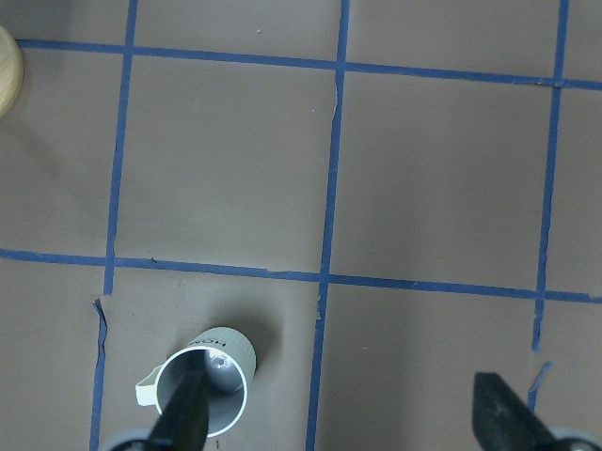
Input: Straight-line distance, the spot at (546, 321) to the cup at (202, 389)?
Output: 46.0 cm
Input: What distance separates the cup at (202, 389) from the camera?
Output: 13.8 cm
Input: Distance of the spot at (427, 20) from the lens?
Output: 48.7 cm
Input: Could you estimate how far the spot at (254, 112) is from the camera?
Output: 48.8 cm
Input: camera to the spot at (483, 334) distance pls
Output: 48.2 cm
